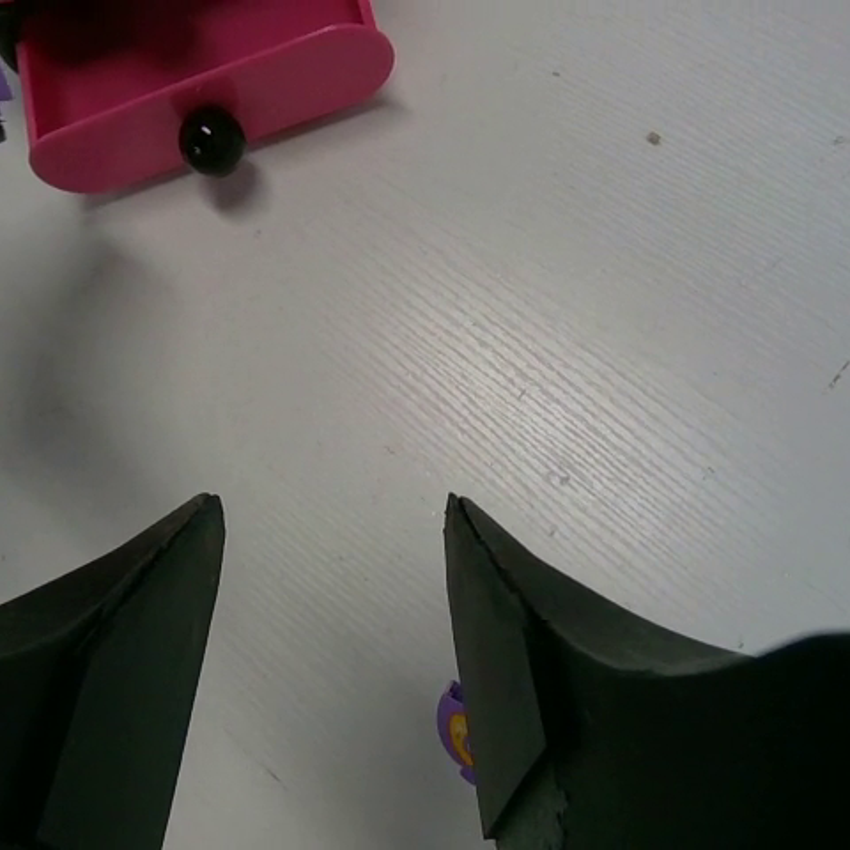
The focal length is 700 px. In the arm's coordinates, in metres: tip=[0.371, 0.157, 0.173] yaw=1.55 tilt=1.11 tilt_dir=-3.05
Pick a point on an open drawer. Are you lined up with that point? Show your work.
Open drawer: pixel (202, 78)
Where the gripper would land, going straight down: (426, 547)
Offset right in the image ≈ -0.085 m
Offset up in the image ≈ 0.196 m
Image right, in the arm's axes = (cos(yaw), sin(yaw)) = (cos(1.55), sin(1.55)) = (0.021, 1.000)
Image up, in the arm's axes = (-sin(yaw), cos(yaw)) = (-1.000, 0.021)
Move = offset right * image right + offset up * image up = -0.085 * (0.021, 1.000) + 0.196 * (-1.000, 0.021) = (-0.198, -0.081) m
New position = tip + move = (0.371, 0.157) + (-0.198, -0.081) = (0.173, 0.076) m
Length of the move = sqrt((-0.198)^2 + (-0.081)^2) = 0.214 m
Lined up (within 0.02 m)? 0.214 >= 0.02, so no
